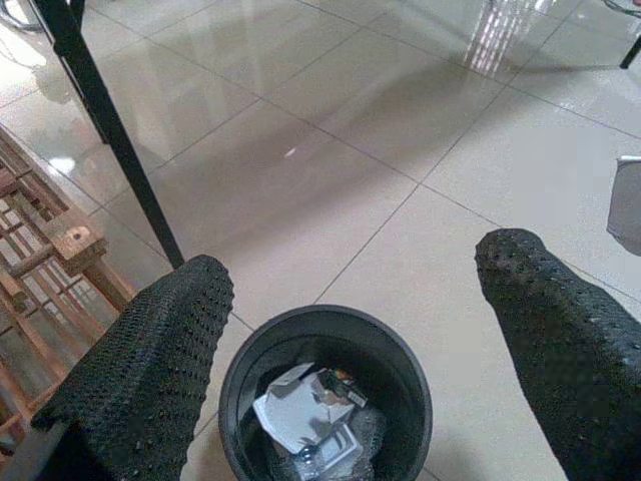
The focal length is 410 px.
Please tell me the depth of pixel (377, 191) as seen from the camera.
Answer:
Around 93.3 centimetres.
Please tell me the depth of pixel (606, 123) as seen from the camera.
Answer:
Around 109.2 centimetres.
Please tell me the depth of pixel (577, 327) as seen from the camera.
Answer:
Around 6.6 centimetres.
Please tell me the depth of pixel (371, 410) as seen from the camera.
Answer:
Around 57.7 centimetres.
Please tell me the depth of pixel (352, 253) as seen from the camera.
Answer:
Around 84.4 centimetres.
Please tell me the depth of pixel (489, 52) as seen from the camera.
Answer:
Around 124.6 centimetres.
